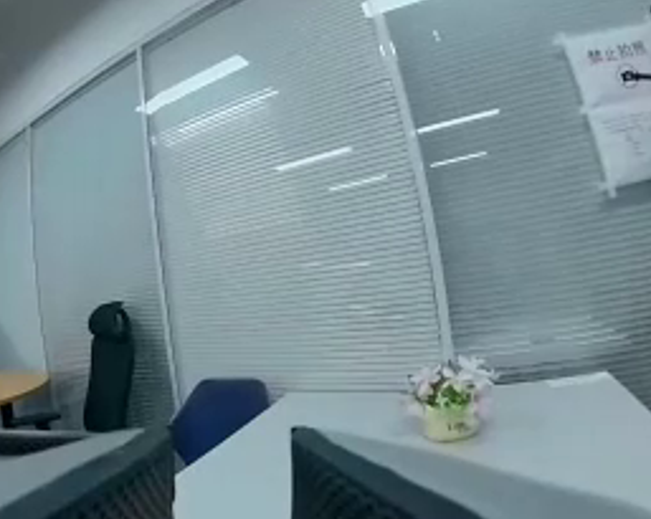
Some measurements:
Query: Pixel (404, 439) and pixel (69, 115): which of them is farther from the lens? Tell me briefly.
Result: Probably pixel (69, 115).
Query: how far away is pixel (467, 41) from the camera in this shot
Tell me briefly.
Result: Close to 1081 mm.
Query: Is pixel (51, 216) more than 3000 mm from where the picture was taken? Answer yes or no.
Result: No
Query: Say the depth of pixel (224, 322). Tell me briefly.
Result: Somewhere near 1387 mm.
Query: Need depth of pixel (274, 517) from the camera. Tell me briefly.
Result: Close to 572 mm.
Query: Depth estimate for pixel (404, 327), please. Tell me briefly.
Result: Roughly 1182 mm from the viewpoint.
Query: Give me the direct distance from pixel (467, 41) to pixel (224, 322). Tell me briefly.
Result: That's roughly 1260 mm.
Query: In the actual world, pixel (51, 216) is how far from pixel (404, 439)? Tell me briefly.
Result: Just about 2029 mm.
